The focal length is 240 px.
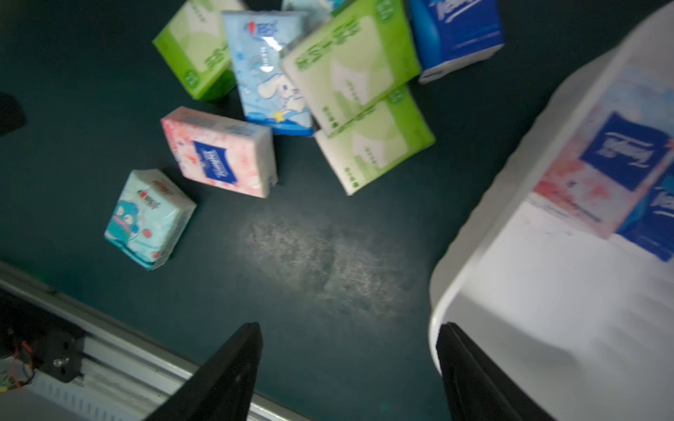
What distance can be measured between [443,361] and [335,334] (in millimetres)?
158

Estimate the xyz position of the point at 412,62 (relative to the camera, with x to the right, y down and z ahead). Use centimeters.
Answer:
(4.8, -9.1, 15.9)

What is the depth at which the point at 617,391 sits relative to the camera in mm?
163

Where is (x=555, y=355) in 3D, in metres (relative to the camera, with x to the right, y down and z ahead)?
(0.181, 0.117, 0.199)

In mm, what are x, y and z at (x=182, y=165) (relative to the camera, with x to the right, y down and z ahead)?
(-131, -32, 194)

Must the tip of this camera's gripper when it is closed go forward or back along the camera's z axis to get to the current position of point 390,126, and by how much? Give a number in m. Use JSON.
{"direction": "forward", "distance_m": 0.078}

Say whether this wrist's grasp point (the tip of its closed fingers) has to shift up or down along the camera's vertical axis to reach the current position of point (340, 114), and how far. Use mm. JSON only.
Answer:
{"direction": "up", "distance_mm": 111}

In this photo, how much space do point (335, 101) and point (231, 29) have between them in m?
0.081

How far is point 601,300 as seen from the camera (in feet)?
0.631

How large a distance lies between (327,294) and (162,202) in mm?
169

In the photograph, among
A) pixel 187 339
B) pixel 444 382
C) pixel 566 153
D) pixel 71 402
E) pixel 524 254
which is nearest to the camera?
pixel 444 382

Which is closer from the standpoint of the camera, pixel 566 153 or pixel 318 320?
pixel 566 153

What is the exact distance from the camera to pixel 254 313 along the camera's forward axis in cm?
24.3

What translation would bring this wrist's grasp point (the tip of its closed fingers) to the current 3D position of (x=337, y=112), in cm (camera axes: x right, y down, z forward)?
(-0.7, -11.2, 6.9)

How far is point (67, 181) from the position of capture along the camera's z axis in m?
0.248

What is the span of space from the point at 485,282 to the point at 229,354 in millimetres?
208

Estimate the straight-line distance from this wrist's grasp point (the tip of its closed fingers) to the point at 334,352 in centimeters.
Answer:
16.8

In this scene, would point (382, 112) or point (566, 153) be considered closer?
point (566, 153)

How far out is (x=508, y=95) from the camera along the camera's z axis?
18.4cm

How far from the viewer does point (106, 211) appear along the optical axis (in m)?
0.248

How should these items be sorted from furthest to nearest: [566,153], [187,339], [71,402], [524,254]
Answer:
[71,402], [187,339], [524,254], [566,153]

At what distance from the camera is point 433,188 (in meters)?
0.202

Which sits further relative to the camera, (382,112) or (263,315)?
(263,315)

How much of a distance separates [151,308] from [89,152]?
164mm

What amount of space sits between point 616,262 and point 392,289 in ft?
0.584

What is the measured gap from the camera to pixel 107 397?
0.285 meters

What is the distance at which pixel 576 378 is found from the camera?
0.181 metres
